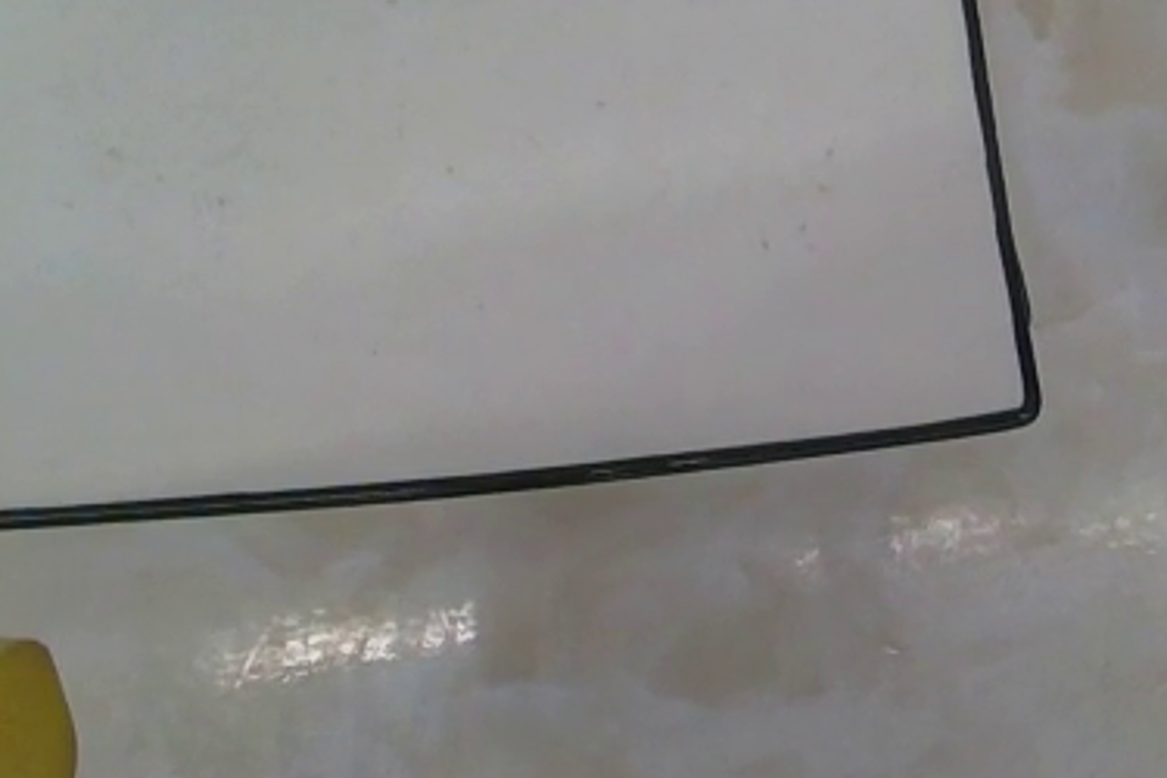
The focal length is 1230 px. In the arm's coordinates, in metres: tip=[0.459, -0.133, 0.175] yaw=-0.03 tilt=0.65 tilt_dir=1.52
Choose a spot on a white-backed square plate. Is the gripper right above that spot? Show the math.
White-backed square plate: at (421, 7)
Where the gripper would land: (661, 584)
Gap right in the picture ≈ -0.053 m
Gap up in the picture ≈ 0.122 m
Picture right, in the arm's axes = (cos(yaw), sin(yaw)) = (cos(-0.03), sin(-0.03)) = (1.000, -0.030)
Picture up, in the arm's axes = (-sin(yaw), cos(yaw)) = (0.030, 1.000)
Move = gap right × picture right + gap up × picture up = -0.053 × (1.000, -0.030) + 0.122 × (0.030, 1.000) = (-0.049, 0.124) m
Target = tip + move = (0.459, -0.133) + (-0.049, 0.124) = (0.410, -0.009) m
Length of the move = √((-0.049)² + 0.124²) = 0.133 m
Lined up (within 0.02 m)? 0.133 ≥ 0.02, so no
